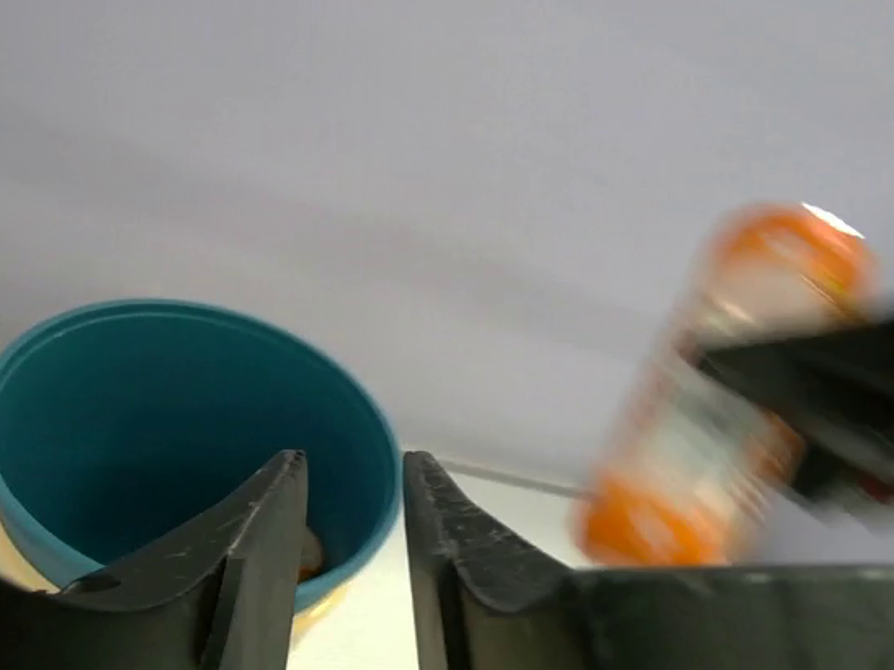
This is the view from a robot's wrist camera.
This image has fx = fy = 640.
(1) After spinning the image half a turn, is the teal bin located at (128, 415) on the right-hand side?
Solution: yes
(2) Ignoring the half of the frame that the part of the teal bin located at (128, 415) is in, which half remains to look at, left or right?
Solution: right
